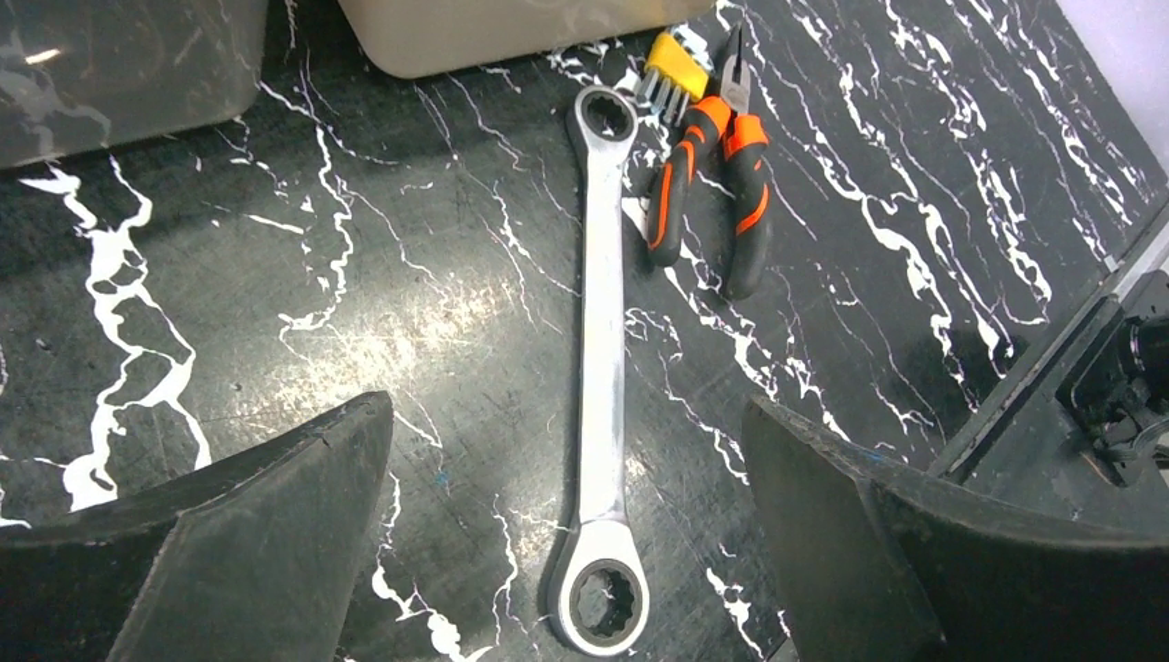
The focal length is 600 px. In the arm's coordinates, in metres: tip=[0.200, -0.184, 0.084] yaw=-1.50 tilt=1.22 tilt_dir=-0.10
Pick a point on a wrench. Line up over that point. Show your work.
Wrench: pixel (598, 552)
Where the gripper would land: (481, 444)
Error right in the picture: about 0.041 m
Error up in the picture: about -0.038 m
Picture right, in the arm's axes = (cos(yaw), sin(yaw)) = (cos(-1.50), sin(-1.50)) = (0.071, -0.997)
Picture up, in the arm's axes = (-sin(yaw), cos(yaw)) = (0.997, 0.071)
Move = error right * picture right + error up * picture up = 0.041 * (0.071, -0.997) + (-0.038) * (0.997, 0.071) = (-0.035, -0.044) m
New position = tip + move = (0.200, -0.184) + (-0.035, -0.044) = (0.165, -0.228) m
Length of the move = sqrt((-0.035)^2 + (-0.044)^2) = 0.056 m
Lined up already (within 0.02 m)? 0.056 >= 0.02, so no
